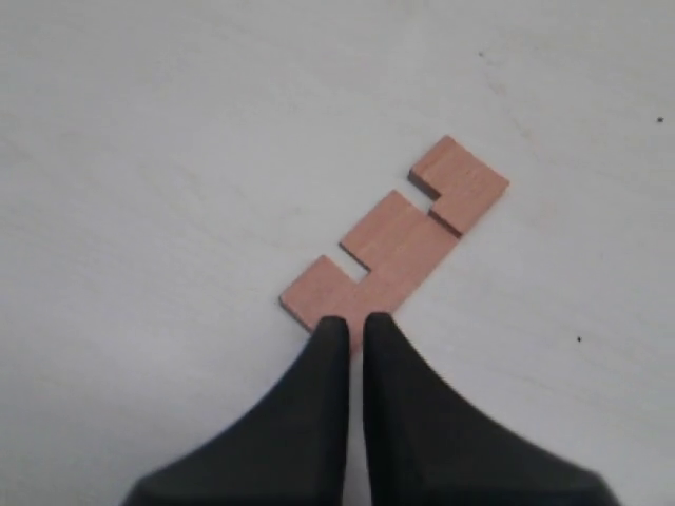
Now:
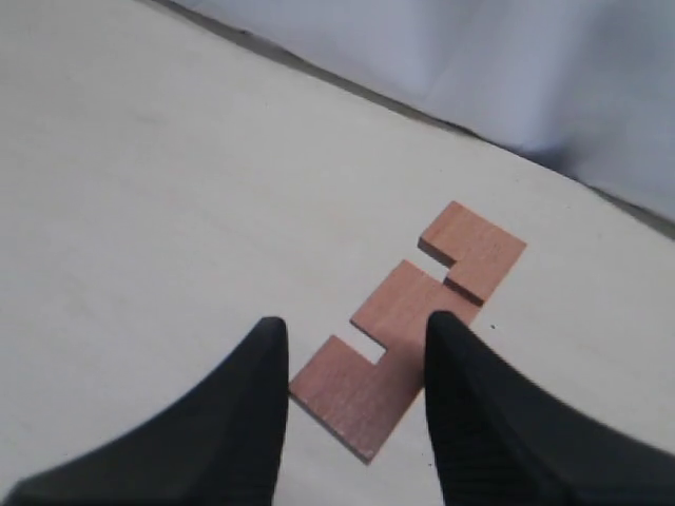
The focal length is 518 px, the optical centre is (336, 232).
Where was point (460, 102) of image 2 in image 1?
out of view
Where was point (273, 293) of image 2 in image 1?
[306, 107]
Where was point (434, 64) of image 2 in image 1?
out of view
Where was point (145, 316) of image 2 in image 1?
[113, 155]
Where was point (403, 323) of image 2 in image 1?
moved
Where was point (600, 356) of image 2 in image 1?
out of view
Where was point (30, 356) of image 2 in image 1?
out of view
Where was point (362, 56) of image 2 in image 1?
out of view
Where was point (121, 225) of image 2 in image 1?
[72, 35]
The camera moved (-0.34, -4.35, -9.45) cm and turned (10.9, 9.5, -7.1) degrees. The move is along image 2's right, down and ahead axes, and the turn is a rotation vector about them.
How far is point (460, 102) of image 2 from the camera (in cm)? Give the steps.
In image 1: out of view, so can't triangulate
Estimated depth ≈ 33.6 cm
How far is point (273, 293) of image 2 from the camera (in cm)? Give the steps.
In image 1: (306, 107)
Lens distortion: small
With the camera's turn undone = (306, 107) rotated by (-10.9, -9.5, 7.1) degrees = (230, 198)
Disparity in y = 198 − 293 = -95 px
Pixels from centre = 198 − 232 = -34 px
Depth = (focal length × move down − pixels from centre × move ahead) ÷ disparity = (518 × (-4.35) − (-34) × (-9.45)) ÷ (-95) = (-2253.3 − 321.3) ÷ (-95) = -2574.6 ÷ (-95) = 27.1 cm
